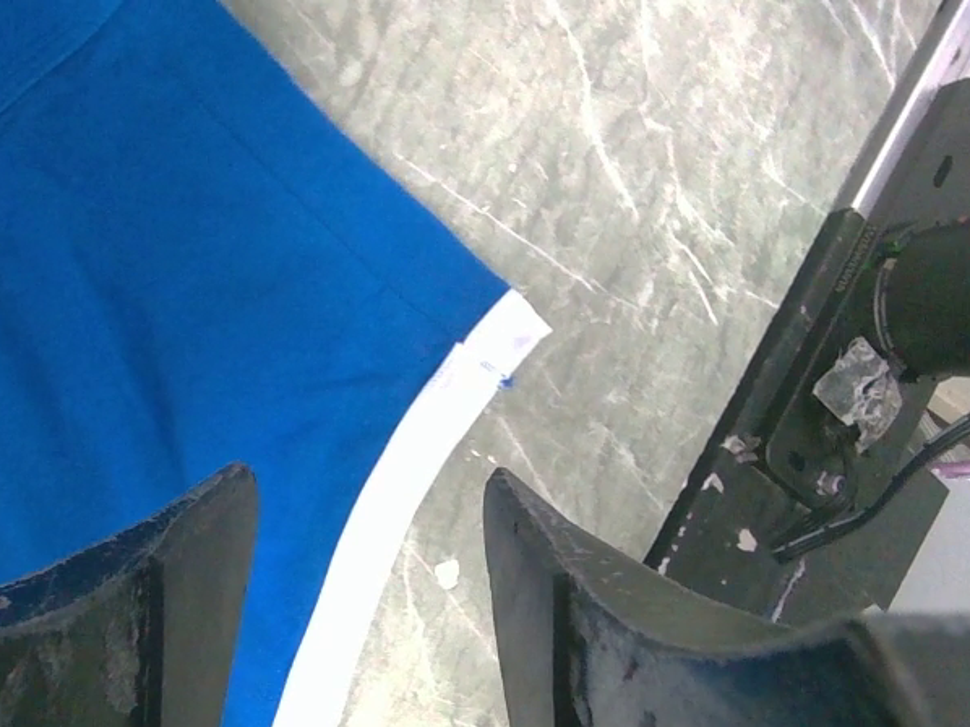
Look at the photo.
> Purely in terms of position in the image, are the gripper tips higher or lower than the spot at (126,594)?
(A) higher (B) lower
(A)
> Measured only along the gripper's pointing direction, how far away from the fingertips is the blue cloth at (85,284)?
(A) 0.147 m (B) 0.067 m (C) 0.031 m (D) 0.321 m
(B)
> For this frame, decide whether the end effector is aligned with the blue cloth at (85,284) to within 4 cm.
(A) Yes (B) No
(B)
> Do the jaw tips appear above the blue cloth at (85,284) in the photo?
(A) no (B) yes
(A)
